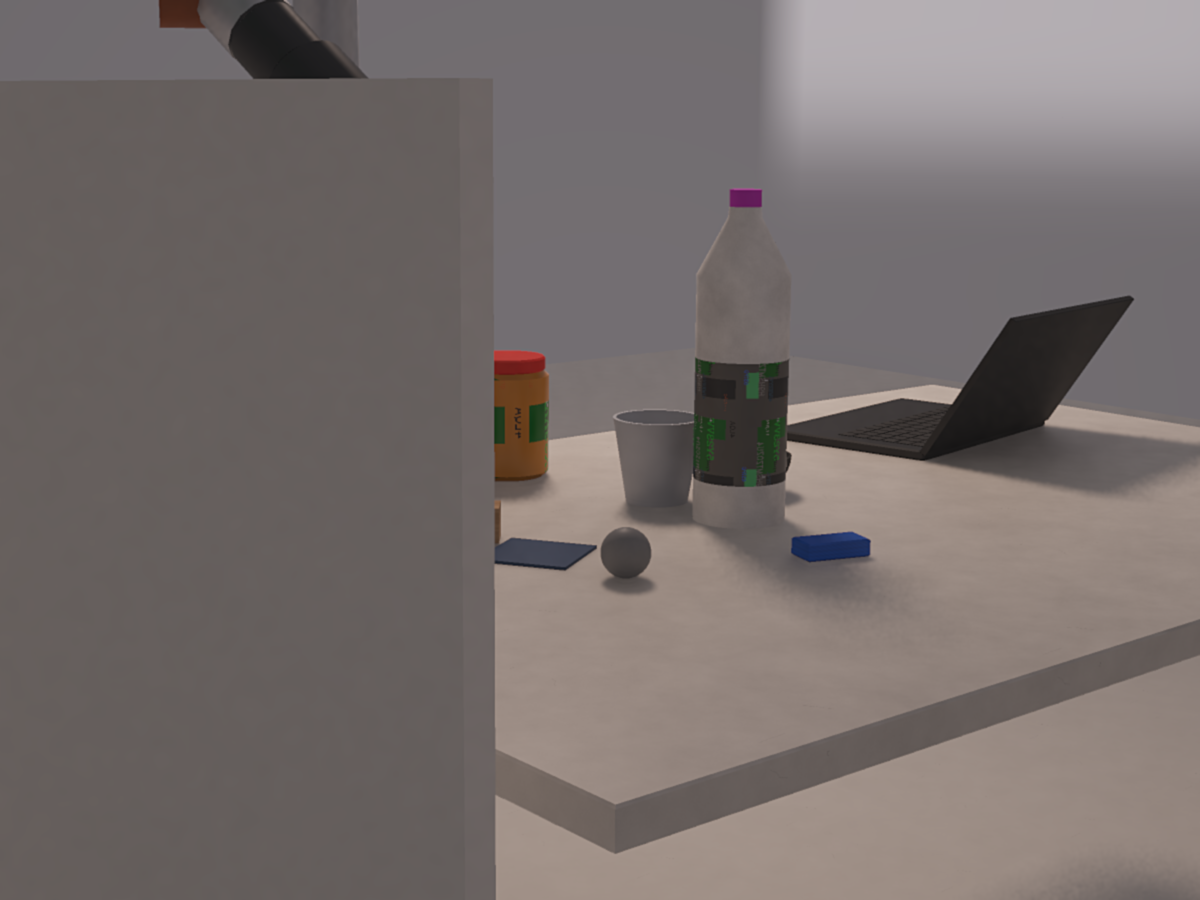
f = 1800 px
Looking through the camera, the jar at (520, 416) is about 1.85 meters away.
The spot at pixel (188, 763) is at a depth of 1.18 meters.
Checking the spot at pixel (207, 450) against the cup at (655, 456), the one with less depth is the spot at pixel (207, 450).
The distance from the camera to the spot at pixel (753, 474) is 1.66 meters.
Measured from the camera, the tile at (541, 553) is 1.56 meters away.
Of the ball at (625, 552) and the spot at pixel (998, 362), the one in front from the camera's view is the ball at (625, 552).
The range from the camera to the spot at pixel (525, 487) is 1.84 meters.
